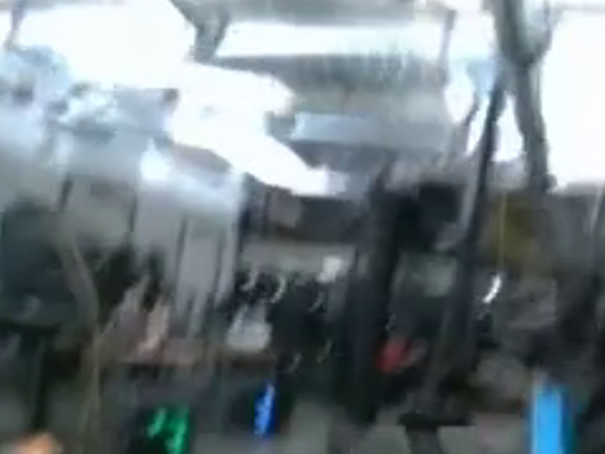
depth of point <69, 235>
About 464.8 centimetres from the camera.
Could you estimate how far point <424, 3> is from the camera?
Looks like 417.9 centimetres.
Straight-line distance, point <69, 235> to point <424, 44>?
About 220.8 centimetres.
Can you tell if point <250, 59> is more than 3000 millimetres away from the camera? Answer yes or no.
Yes.
